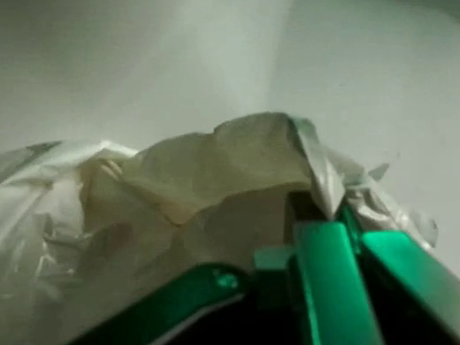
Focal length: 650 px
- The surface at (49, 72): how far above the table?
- Its height is 0.0 cm.
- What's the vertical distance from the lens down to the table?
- It's 35.5 cm up.
